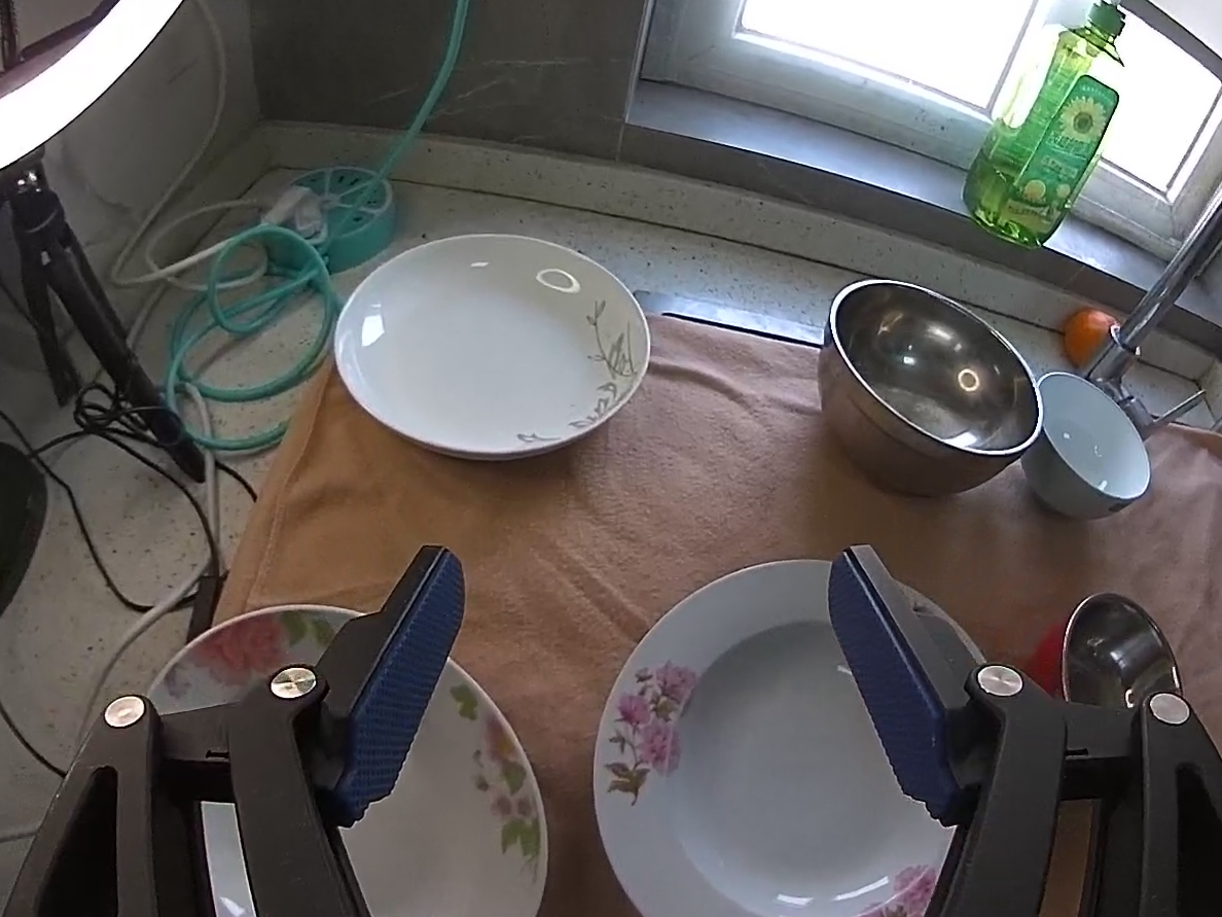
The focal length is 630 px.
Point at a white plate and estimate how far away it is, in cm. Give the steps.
Location: (491, 347)
Opposite edges: (334, 346), (648, 346)
Size in pixels = 648 - 334 = 314 px
Actual size ≈ 17.9 cm
Distance = focal length × actual size / size in pixels = 630 × 17.9 / 314 = 35.9 cm
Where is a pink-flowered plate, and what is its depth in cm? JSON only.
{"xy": [759, 825], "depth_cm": 22.2}
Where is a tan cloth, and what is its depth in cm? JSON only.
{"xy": [719, 472], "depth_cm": 34.5}
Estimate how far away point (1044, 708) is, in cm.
6.3
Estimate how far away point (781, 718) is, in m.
0.258
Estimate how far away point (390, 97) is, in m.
0.484
